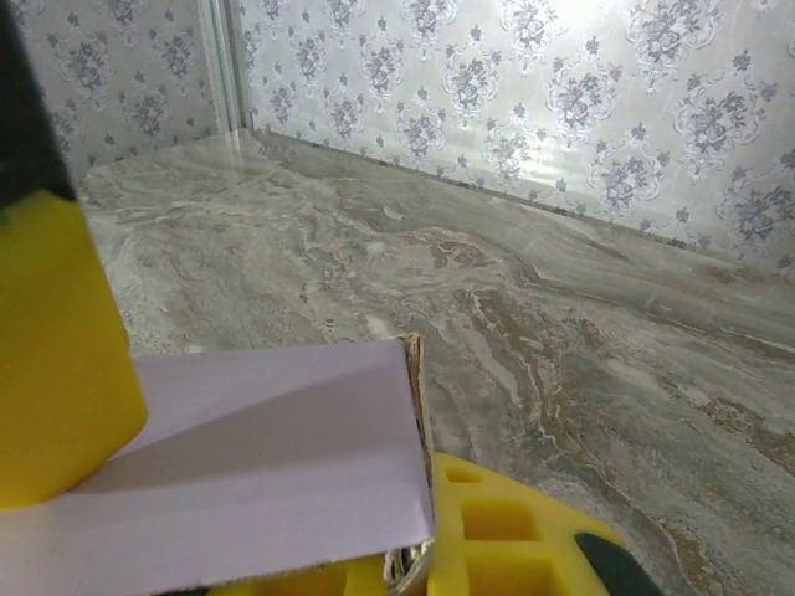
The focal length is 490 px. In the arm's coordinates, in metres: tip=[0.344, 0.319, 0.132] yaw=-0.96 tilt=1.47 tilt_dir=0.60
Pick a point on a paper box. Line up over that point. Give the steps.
Paper box: at (275, 462)
Going straight down, the gripper lands at: (404, 482)
Offset right in the image ≈ -0.017 m
Offset up in the image ≈ -0.020 m, ignoring height (the point only appears above the landing spot because of the viewpoint)
Image right, in the arm's axes = (cos(yaw), sin(yaw)) = (cos(-0.96), sin(-0.96)) = (0.574, -0.819)
Image up, in the arm's axes = (-sin(yaw), cos(yaw)) = (0.819, 0.574)
Move = offset right × image right + offset up × image up = -0.017 × (0.574, -0.819) + (-0.020) × (0.819, 0.574) = (-0.026, 0.002) m
Target = tip + move = (0.344, 0.319) + (-0.026, 0.002) = (0.318, 0.321) m
Length of the move = √((-0.026)² + 0.002²) = 0.026 m
Lined up already (within 0.02 m)? 0.026 ≥ 0.02, so no
